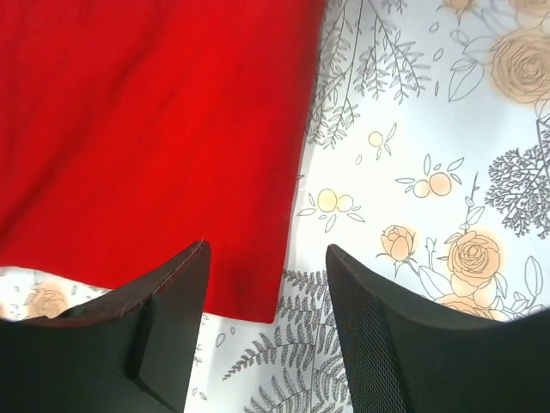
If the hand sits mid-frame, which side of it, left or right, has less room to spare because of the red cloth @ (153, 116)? left
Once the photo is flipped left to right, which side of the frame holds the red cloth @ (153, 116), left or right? right
